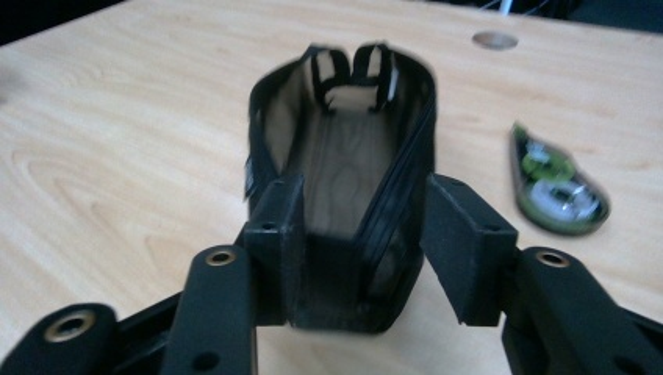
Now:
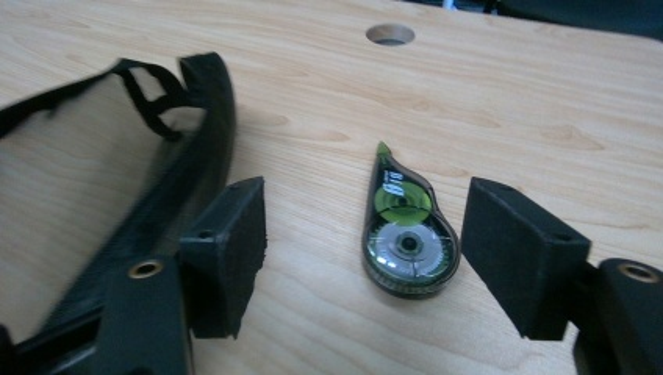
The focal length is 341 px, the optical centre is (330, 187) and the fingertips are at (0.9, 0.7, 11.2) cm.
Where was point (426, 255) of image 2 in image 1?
[579, 202]
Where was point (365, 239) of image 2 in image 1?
[520, 193]
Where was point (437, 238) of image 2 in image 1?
[586, 191]
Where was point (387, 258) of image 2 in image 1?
[546, 204]
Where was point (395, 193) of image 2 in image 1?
[540, 159]
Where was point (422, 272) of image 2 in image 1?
[580, 215]
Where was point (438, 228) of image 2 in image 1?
[586, 184]
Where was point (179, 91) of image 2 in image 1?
[343, 71]
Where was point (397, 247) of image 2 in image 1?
[553, 198]
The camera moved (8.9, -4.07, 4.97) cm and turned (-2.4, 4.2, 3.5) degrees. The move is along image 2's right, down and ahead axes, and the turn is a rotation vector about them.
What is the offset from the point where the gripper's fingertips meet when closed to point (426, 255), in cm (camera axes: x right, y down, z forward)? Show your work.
Match in image 1: (579, 202)
Lens distortion: small
With the camera's turn undone = (579, 202) rotated by (2.4, -4.2, -3.5) degrees = (543, 174)
Disparity in x = 543 - 426 = 117 px
Pixels from centre = 543 - 330 = 213 px
Depth = (focal length * move right - pixels from centre * move ahead) / disparity = (341 * 8.9 - 213 * 4.97) / 117 = (3034.9 - 1058.61) / 117 = 1976.29 / 117 = 16.9 cm
Right of the camera = (x - centre x) * depth / focal length = (426 - 330) * 16.9 / 341 = 4.8 cm
Down from the camera = (y - centre y) * depth / focal length = (255 - 187) * 16.9 / 341 = 3.4 cm
Offset = (right, down, depth) - fingertips = (4.8, 3.4, 16.9) - (0.9, 0.7, 11.2) = (3.9, 2.7, 5.7) cm
Between the fingers? no
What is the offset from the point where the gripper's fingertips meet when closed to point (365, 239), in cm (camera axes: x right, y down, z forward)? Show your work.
Match in image 1: (520, 193)
Lens distortion: small
With the camera's turn undone = (520, 193) rotated by (2.4, -4.2, -3.5) degrees = (488, 168)
Disparity in x = 488 - 365 = 123 px
Pixels from centre = 488 - 330 = 158 px
Depth = (focal length * move right - pixels from centre * move ahead) / disparity = (341 * 8.9 - 158 * 4.97) / 123 = (3034.9 - 785.26) / 123 = 2249.64 / 123 = 18.3 cm
Right of the camera = (x - centre x) * depth / focal length = (365 - 330) * 18.3 / 341 = 1.9 cm
Down from the camera = (y - centre y) * depth / focal length = (239 - 187) * 18.3 / 341 = 2.8 cm
Offset = (right, down, depth) - fingertips = (1.9, 2.8, 18.3) - (0.9, 0.7, 11.2) = (1.0, 2.1, 7.1) cm
Between the fingers? no
